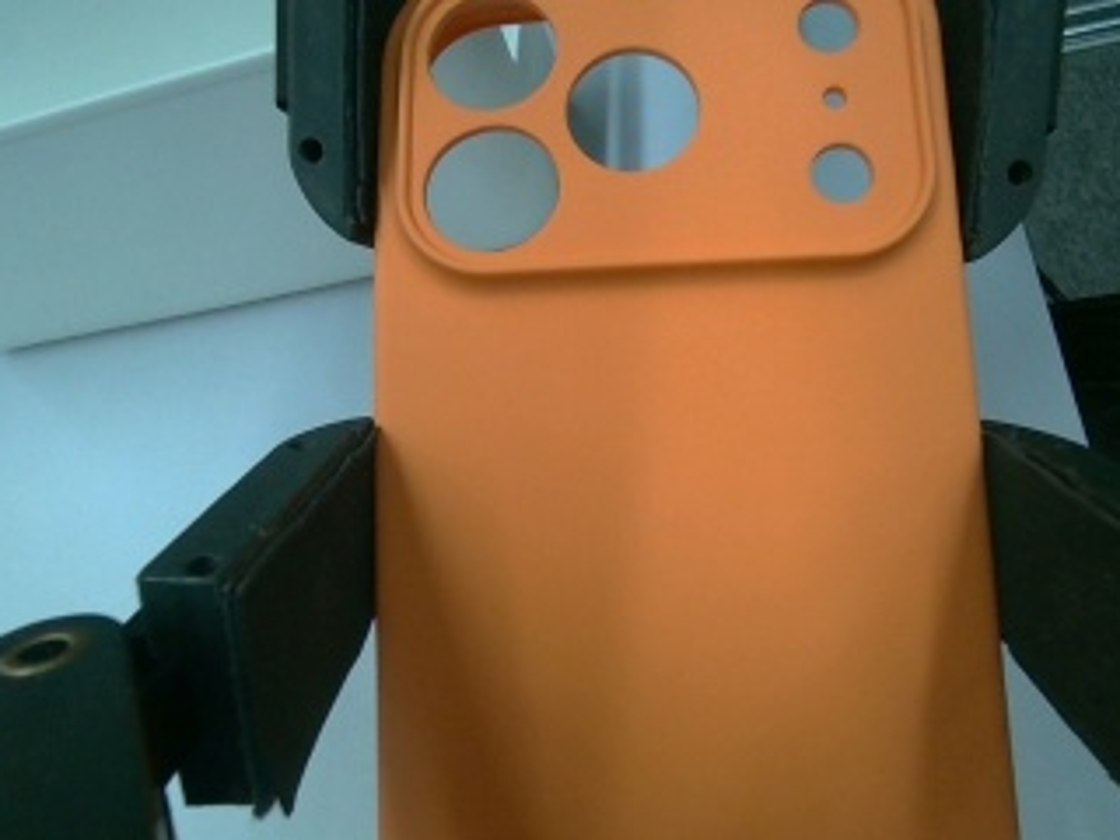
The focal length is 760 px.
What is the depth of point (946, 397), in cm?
8.4
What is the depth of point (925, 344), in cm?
8.5
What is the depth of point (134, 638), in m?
0.063
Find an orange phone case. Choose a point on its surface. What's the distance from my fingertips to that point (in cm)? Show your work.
Where the fingertips would meet: at (661, 463), depth ≈ 11.2 cm
Orange phone case: at (691, 621), depth ≈ 8.4 cm
Ahead = object depth - fingertip depth = 8.4 - 11.2 = -2.8 cm
Right of the fingertips ≈ 0.1 cm
Down from the fingertips ≈ 1.6 cm
Total distance = sqrt(ahead^2 + right^2 + down^2) = sqrt((-2.8)^2 + 0.1^2 + 1.6^2) = 3.2 cm
